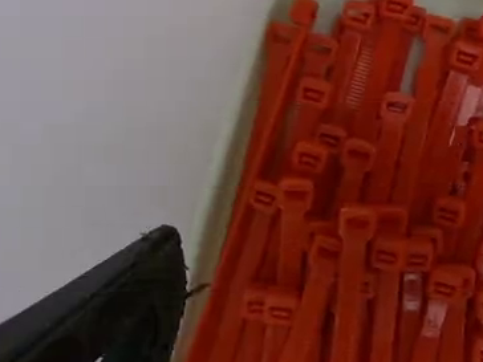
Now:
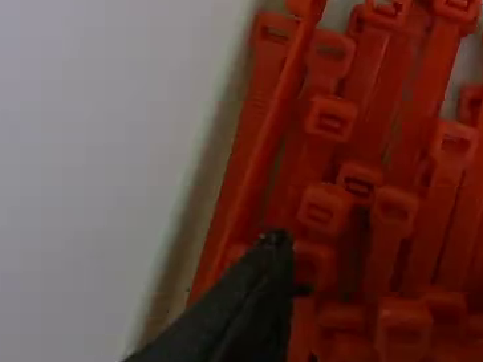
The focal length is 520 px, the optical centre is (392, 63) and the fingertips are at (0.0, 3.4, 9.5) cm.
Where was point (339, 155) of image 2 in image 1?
[322, 118]
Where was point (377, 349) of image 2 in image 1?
[340, 234]
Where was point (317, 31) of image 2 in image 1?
[311, 35]
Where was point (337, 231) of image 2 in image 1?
[322, 170]
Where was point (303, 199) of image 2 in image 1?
[295, 150]
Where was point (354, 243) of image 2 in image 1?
[334, 177]
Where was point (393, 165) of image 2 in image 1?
[359, 123]
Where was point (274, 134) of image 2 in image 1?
[279, 106]
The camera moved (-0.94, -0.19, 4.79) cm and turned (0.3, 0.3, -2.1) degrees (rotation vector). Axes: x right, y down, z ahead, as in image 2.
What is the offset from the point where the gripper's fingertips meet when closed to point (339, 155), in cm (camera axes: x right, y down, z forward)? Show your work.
Match in image 1: (322, 118)
Lens distortion: small
Without the rotation = (322, 118) rotated by (-0.3, -0.3, 2.1) degrees = (317, 118)
Disparity in y = 118 − 155 = -37 px
Pixels from centre = 118 − 63 = 55 px
Depth = (focal length × move down − pixels from centre × move ahead) / disparity = (520 × (-0.19) − 55 × 4.79) / (-37) = (-98.8 − 263.45) / (-37) = -362.25 / (-37) = 9.8 cm
Right of the camera = (x − centre x) × depth / focal length = (339 − 392) × 9.8 / 520 = -1.0 cm
Down from the camera = (y − centre y) × depth / focal length = (155 − 63) × 9.8 / 520 = 1.7 cm
From the fingertips = (right, down, depth) − fingertips = (-1.0, 1.7, 9.8) − (0.0, 3.4, 9.5) = (-1.0, -1.7, 0.3) cm
Is that point where the fingertips would close? maybe
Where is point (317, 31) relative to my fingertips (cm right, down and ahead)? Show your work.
Match in image 1: (311, 35)
Lens distortion: small
Without the rotation = (311, 35) rotated by (-0.3, -0.3, 2.1) degrees = (309, 35)
Disparity in x = 309 − 317 = -8 px, too small to triangulate
Estimated depth ≈ 10.6 cm
Right of the camera = (x − centre x) × depth / focal length = (317 − 392) × 10.6 / 520 = -1.5 cm
Down from the camera = (y − centre y) × depth / focal length = (31 − 63) × 10.6 / 520 = -0.7 cm
From the fingertips = (right, down, depth) − fingertips = (-1.5, -0.7, 10.6) − (0.0, 3.4, 9.5) = (-1.5, -4.1, 1.1) cm
Is that point where the fingertips would close? no
